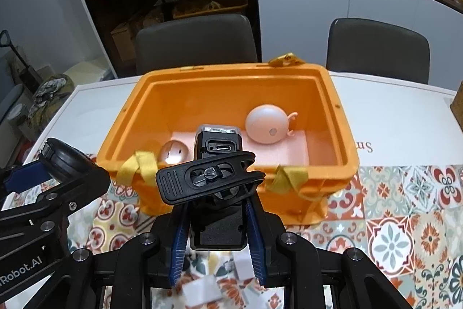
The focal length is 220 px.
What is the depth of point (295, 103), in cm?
34.0
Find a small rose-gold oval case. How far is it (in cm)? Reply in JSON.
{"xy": [173, 151], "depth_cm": 36.7}
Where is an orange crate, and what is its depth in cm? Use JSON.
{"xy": [341, 122], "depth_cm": 22.4}
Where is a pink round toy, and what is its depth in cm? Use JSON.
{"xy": [267, 127], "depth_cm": 34.6}
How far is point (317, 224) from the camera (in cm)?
29.1
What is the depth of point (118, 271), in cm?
5.8
